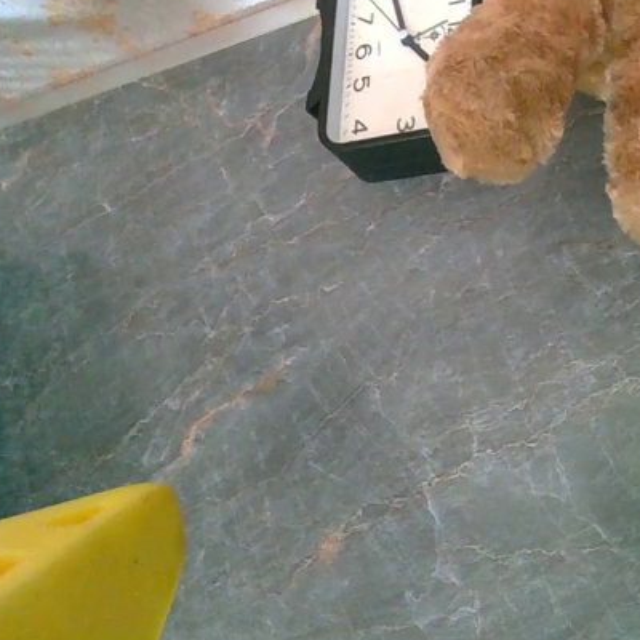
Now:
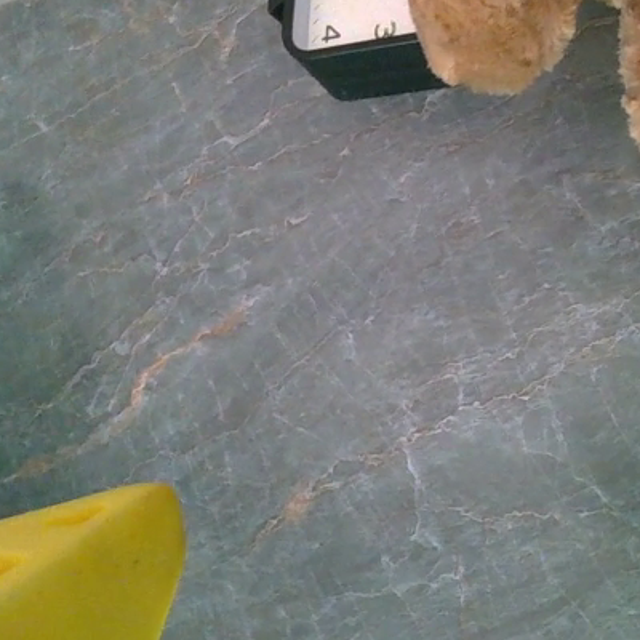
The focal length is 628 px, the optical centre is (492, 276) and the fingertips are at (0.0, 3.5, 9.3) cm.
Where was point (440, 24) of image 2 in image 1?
[450, 134]
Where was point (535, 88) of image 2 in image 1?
[534, 175]
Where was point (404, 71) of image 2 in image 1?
[421, 157]
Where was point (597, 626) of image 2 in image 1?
out of view
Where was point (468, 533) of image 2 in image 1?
[483, 569]
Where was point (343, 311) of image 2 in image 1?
[370, 368]
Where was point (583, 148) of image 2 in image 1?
[579, 221]
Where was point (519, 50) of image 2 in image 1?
[515, 152]
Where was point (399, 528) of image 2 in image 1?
[421, 566]
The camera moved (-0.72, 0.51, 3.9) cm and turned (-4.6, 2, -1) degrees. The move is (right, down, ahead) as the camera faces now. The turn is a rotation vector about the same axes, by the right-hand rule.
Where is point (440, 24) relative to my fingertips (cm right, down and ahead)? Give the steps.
In image 1: (450, 134)
Lens distortion: small
With the camera's turn undone = (450, 134) rotated by (4.6, -2, 1) degrees = (430, 78)
Shift in y = 78 - 24 = 54 px
Pixels from centre = 78 - 276 = -198 px
Depth = (focal length · move down - pixels from centre · move ahead) / shift = (628 · 0.51 - (-198) · 3.9) / 54 = (320.28 - (-772.2)) / 54 = 1092.48 / 54 = 20.2 cm
Right of the camera = (x - centre x) · depth / focal length = (440 - 492) · 20.2 / 628 = -1.7 cm
Down from the camera = (y - centre y) · depth / focal length = (24 - 276) · 20.2 / 628 = -8.1 cm
From the fingertips = (right, down, depth) - fingertips = (-1.7, -8.1, 20.2) - (0.0, 3.5, 9.3) = (-1.7, -11.6, 10.9) cm
Between the fingers? no
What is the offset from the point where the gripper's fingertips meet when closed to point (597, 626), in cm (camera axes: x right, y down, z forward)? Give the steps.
In image 1: out of view, so can't triangulate
Estimated depth ≈ 25.0 cm
Right of the camera ≈ 4.2 cm
Down from the camera ≈ 14.1 cm
From the fingertips = (right, down, depth) - fingertips = (4.2, 14.1, 25.0) - (0.0, 3.5, 9.3) = (4.2, 10.6, 15.7) cm
Between the fingers? no
